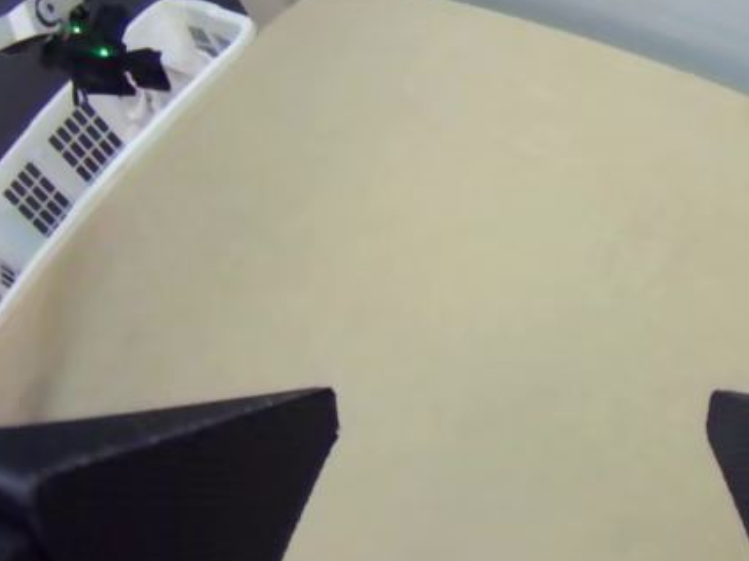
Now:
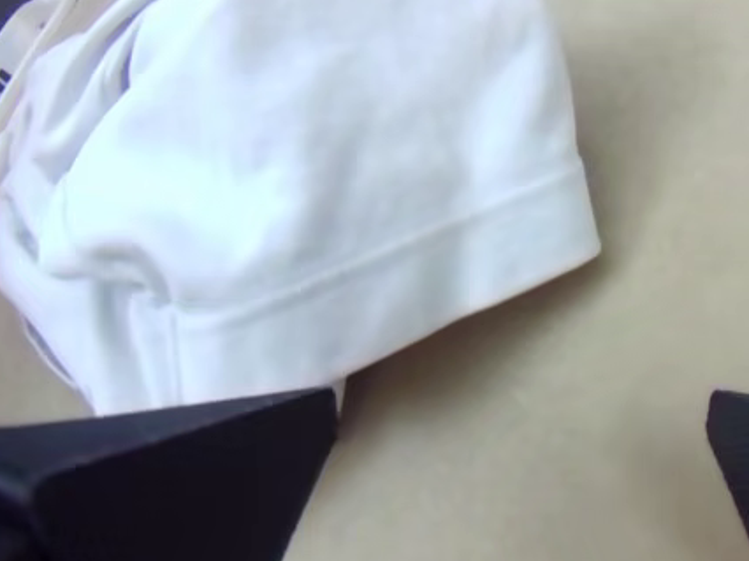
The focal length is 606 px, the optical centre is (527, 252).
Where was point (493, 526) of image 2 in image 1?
out of view
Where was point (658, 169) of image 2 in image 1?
out of view
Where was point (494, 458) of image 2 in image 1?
out of view
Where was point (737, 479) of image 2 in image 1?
on the gripper
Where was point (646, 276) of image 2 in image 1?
out of view
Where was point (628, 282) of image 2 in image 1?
out of view
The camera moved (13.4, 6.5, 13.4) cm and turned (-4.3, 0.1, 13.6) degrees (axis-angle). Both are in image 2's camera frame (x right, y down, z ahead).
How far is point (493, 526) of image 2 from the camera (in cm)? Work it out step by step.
Same point in image 1: out of view, so can't triangulate
Estimated depth ~ 15.1 cm
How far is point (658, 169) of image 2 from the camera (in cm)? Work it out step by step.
Same point in image 1: out of view, so can't triangulate
Estimated depth ~ 18.1 cm
